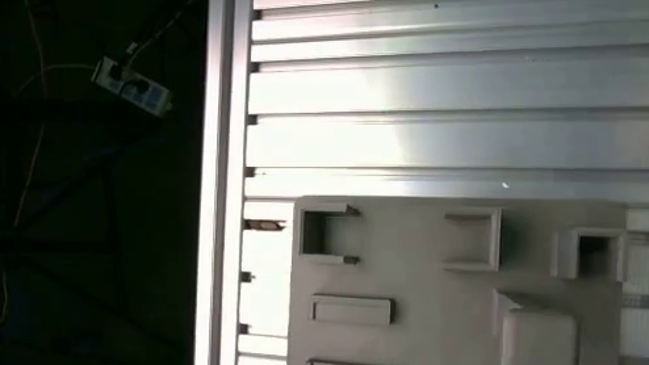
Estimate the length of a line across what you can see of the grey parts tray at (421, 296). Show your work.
True size ≈ 21.6 cm
Edges: (289, 340), (617, 347)
Apparent size = sqrt((617 - 289)^2 + (347 - 340)^2) = 328 px
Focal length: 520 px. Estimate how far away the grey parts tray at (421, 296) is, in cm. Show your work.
Depth = focal length * true size / apparent size = 520 * 21.6 / 328 = 34.2 cm
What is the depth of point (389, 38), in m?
0.367
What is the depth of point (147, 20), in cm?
130.7
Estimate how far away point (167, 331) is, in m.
1.296
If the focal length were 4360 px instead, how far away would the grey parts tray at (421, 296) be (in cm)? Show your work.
Depth = focal length * true size / apparent size = 4360 * 21.6 / 328 = 287.1 cm
